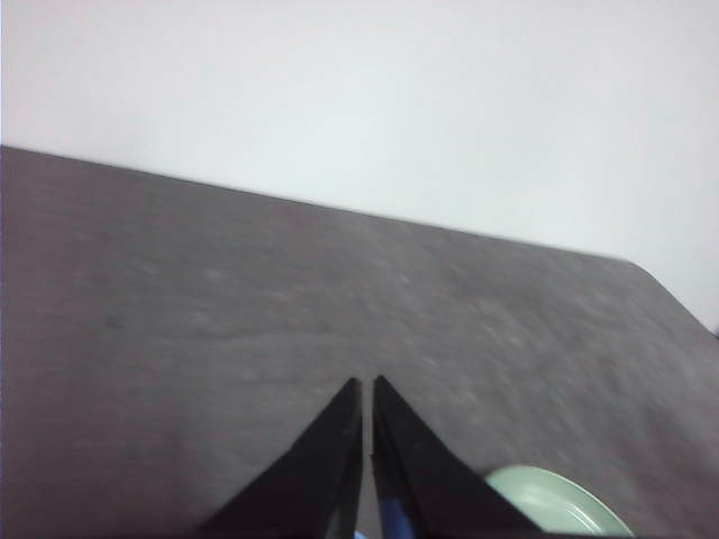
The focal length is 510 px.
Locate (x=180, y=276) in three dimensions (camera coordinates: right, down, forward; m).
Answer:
(-0.202, 0.007, 0.551)

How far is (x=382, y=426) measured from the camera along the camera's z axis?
9.7 centimetres

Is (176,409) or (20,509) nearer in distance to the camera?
(20,509)

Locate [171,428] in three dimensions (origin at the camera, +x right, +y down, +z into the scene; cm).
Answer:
(-15.7, 12.7, 41.0)

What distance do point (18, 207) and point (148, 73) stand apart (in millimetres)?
210

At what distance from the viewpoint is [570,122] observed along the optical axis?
0.846 m

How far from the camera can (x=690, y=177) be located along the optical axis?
1.007 metres

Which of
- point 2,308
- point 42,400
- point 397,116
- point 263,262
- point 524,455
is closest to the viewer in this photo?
point 42,400

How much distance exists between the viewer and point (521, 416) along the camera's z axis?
592mm

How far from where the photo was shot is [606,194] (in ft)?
3.203

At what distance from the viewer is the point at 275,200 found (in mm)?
759

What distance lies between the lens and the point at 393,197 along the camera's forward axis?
83.3 cm

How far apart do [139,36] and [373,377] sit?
1.524ft

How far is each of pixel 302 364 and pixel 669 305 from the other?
2.796 feet

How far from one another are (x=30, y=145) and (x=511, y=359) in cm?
65.4

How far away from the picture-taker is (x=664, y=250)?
112.7 centimetres

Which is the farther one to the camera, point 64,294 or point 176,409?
point 64,294
